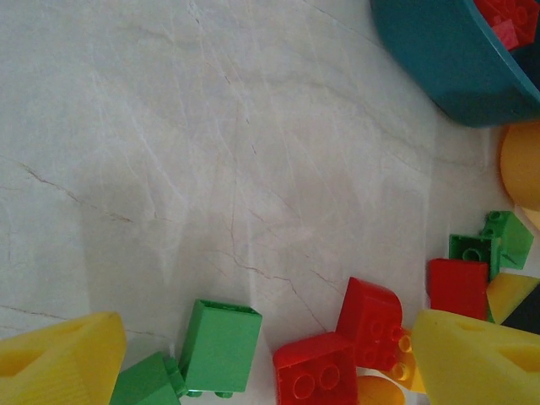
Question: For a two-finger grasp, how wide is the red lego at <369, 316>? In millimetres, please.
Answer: About 37 mm

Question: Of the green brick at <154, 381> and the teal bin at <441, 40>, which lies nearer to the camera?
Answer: The green brick

